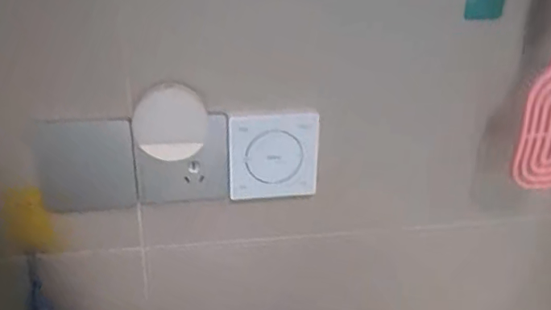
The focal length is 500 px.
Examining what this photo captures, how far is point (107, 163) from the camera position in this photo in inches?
18.76

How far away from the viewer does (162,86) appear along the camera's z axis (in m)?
0.45

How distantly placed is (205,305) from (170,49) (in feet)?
1.01

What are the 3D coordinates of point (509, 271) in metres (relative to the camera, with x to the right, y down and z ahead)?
(0.330, 0.164, 0.712)

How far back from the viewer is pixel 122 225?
0.50 m

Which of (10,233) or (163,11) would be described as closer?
(163,11)

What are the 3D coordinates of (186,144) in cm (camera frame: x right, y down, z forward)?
(-8.1, -0.9, 45.8)

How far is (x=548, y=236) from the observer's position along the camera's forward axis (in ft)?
2.20

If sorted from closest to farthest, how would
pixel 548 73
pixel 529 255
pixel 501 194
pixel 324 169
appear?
1. pixel 548 73
2. pixel 501 194
3. pixel 529 255
4. pixel 324 169

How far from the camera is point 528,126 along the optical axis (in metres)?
0.47

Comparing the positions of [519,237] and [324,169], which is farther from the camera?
[324,169]

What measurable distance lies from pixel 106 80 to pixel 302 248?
26.9 cm

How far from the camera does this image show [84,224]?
0.50m

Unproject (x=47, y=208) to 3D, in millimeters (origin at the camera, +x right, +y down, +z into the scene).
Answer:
(-224, 53, 497)

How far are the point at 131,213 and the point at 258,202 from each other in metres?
0.13

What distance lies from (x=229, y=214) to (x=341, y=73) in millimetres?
228

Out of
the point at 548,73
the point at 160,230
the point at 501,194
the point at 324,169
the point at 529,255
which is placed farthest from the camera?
the point at 324,169

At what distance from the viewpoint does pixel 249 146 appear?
1.568ft

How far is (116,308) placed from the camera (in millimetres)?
552

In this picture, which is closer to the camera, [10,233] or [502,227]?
[10,233]

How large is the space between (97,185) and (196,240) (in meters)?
0.12

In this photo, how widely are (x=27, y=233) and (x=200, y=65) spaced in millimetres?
249

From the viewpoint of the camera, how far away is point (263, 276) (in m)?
0.56
